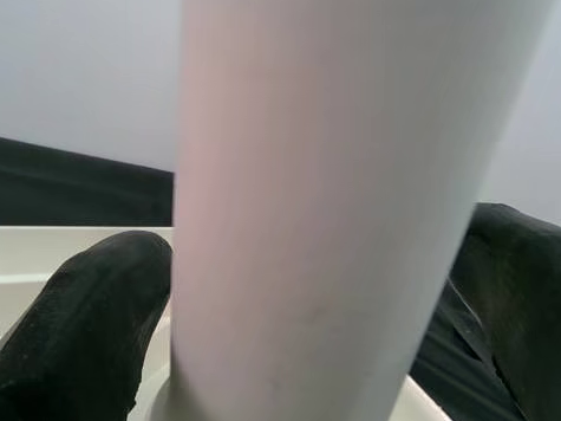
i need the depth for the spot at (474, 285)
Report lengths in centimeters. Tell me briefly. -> The spot at (474, 285) appears at a camera distance of 8.4 cm.
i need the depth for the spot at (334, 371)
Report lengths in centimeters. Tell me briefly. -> The spot at (334, 371) appears at a camera distance of 6.3 cm.
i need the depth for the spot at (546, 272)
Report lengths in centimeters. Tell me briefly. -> The spot at (546, 272) appears at a camera distance of 7.0 cm.
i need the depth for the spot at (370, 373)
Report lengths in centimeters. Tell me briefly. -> The spot at (370, 373) appears at a camera distance of 6.6 cm.
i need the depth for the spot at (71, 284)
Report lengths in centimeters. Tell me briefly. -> The spot at (71, 284) appears at a camera distance of 6.8 cm.
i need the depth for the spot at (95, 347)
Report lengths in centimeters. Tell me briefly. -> The spot at (95, 347) appears at a camera distance of 6.4 cm.
